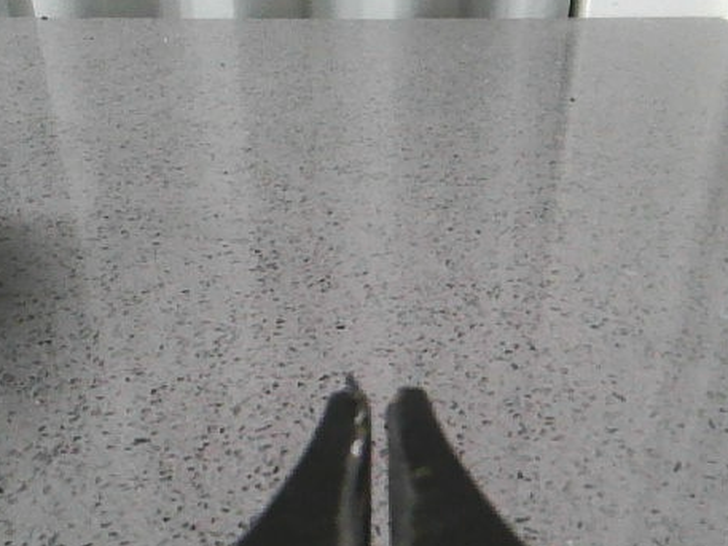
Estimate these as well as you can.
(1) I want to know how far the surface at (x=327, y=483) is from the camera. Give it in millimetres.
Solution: 87 millimetres
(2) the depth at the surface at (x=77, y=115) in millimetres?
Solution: 435 millimetres
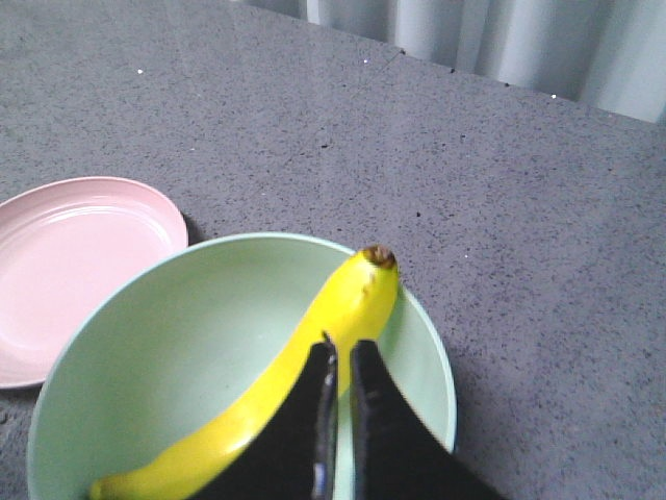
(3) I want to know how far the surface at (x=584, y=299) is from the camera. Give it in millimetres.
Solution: 379 millimetres
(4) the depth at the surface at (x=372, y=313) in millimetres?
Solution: 262 millimetres
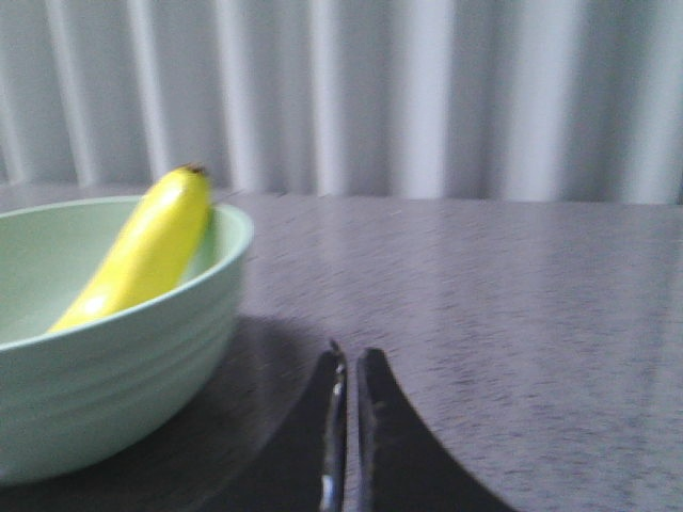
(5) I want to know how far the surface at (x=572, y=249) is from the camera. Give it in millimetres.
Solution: 483 millimetres
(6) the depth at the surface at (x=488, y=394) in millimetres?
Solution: 288 millimetres
